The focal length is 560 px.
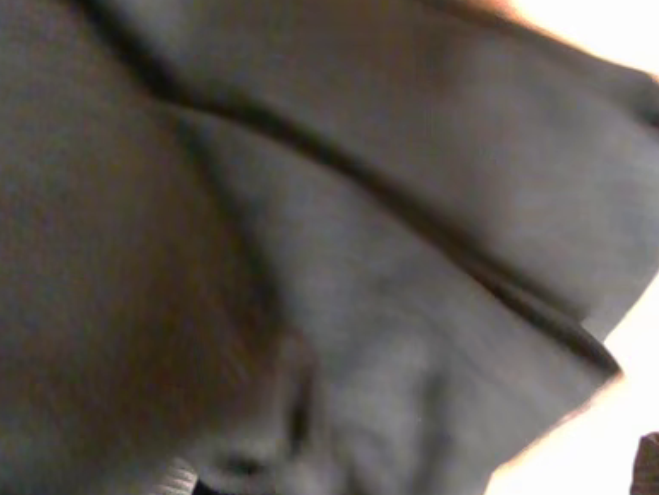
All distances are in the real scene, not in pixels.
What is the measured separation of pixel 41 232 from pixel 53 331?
0.03 metres

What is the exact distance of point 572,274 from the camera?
0.16m

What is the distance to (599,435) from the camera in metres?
0.20

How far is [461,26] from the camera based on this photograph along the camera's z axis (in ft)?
0.42

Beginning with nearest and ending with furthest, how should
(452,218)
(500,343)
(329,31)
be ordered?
(329,31) < (452,218) < (500,343)

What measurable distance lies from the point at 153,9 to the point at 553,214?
113 mm

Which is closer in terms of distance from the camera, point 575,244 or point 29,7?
point 29,7

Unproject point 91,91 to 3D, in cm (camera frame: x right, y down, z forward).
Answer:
(-5.5, -3.7, 14.1)

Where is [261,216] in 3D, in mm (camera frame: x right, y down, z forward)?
(-18, -8, 156)

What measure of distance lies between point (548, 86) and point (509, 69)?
1.1 cm

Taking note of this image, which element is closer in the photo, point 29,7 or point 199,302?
point 29,7

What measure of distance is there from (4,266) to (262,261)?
6.5 cm

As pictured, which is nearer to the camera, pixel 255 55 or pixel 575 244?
pixel 255 55

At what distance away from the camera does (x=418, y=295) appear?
0.17 metres

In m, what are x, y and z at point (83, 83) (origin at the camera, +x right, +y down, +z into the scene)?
(-0.057, -0.038, 0.140)

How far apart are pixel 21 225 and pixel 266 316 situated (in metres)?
0.07

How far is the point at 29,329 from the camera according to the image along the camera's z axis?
164 mm

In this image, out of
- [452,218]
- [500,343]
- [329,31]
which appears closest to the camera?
[329,31]

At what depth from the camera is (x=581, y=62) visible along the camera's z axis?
0.422 ft

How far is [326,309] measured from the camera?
0.17 metres

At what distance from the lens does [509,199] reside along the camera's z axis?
0.492ft

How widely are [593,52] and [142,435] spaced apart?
0.17m

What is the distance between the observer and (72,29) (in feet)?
0.44
